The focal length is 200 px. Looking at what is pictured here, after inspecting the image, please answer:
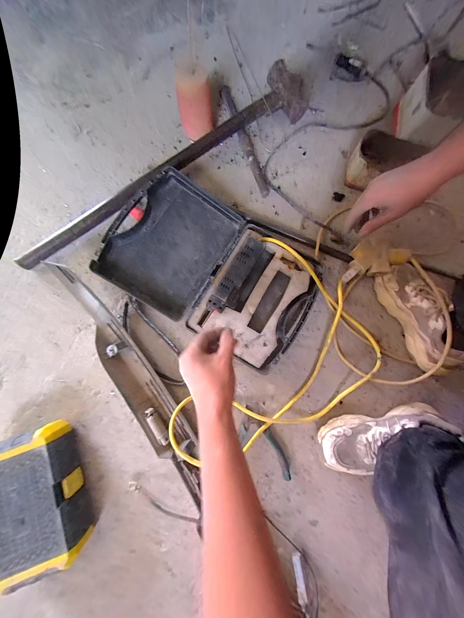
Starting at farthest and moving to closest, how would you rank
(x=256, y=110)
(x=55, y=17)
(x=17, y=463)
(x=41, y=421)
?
1. (x=55, y=17)
2. (x=256, y=110)
3. (x=41, y=421)
4. (x=17, y=463)

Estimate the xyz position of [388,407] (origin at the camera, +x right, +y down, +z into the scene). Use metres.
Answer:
(0.361, 0.227, 0.456)

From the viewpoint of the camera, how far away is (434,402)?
0.48 meters

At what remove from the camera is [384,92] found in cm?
60.0

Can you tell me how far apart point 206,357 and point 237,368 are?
21.1 cm

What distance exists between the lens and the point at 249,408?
441 mm

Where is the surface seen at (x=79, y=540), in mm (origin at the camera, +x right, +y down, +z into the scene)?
(-283, 429, 367)

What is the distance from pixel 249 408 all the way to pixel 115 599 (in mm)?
436

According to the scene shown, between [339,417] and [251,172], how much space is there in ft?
2.16

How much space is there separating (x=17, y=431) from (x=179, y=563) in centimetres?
43.5

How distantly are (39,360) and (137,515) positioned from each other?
15.62 inches

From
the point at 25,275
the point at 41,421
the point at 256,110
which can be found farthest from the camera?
the point at 256,110

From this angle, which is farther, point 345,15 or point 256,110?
point 345,15

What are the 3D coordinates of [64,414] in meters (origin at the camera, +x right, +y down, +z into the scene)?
(-0.366, 0.231, 0.432)

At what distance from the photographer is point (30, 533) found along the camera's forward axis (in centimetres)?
34.4

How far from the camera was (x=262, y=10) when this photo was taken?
2.140 feet

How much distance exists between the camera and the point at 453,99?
469 mm

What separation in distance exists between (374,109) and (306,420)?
3.079 ft

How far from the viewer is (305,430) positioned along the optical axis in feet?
1.47

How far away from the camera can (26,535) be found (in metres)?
0.34

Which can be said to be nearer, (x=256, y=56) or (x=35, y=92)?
(x=35, y=92)

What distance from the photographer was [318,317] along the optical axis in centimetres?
48.8
